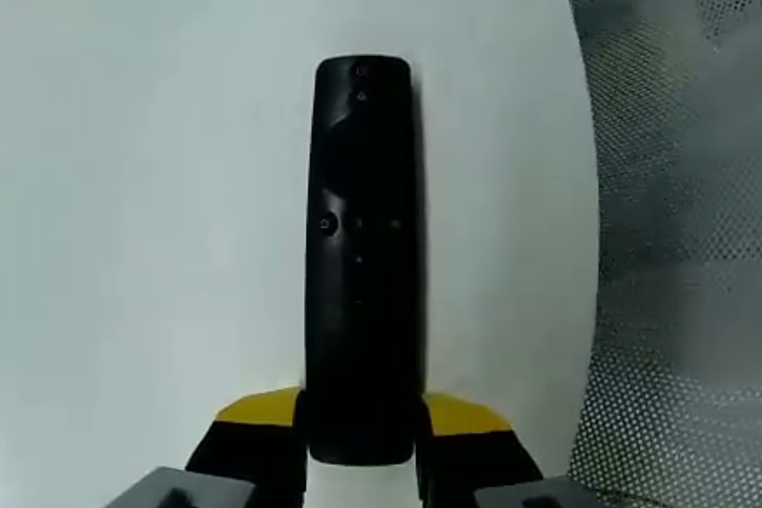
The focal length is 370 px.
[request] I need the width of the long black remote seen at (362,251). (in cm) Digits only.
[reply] 3.8
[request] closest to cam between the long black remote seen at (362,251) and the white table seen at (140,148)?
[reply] long black remote
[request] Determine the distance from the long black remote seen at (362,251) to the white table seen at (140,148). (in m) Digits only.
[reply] 0.119
